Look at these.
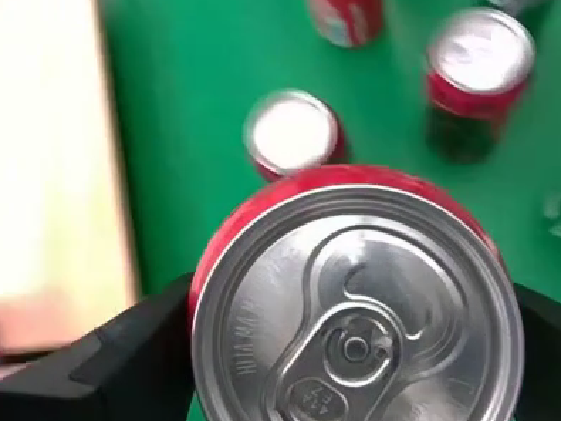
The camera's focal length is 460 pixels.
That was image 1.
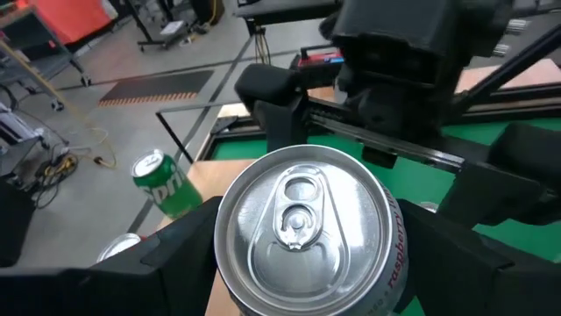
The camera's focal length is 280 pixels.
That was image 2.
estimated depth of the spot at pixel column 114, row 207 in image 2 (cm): 195.2
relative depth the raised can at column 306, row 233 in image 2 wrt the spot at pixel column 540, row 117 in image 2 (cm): -40.5
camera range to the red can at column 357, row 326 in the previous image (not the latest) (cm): 8.0
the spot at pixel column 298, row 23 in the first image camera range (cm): 45.1
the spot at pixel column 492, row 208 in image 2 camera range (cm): 12.4
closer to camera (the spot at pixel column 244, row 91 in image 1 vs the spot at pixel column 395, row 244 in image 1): spot at pixel column 395, row 244 in image 1
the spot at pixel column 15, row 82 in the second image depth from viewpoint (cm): 371.6
